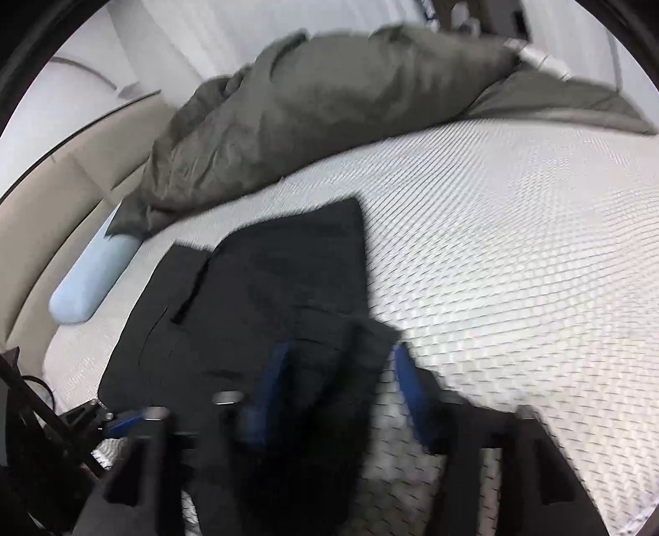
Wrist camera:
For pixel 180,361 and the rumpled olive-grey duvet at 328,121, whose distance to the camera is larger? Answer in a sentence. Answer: Of pixel 180,361 and the rumpled olive-grey duvet at 328,121, the more distant from the viewpoint is the rumpled olive-grey duvet at 328,121.
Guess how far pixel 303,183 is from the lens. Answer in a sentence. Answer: Measured from the camera, pixel 303,183 is 39.8 cm away.
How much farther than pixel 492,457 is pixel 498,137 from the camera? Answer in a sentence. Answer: The difference in camera distance, pixel 498,137 minus pixel 492,457, is 20.0 cm.
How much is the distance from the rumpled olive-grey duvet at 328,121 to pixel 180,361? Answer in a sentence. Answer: The rumpled olive-grey duvet at 328,121 and pixel 180,361 are 40.2 cm apart.
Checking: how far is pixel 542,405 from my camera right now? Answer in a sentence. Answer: The image puts pixel 542,405 at a depth of 8.0 cm.
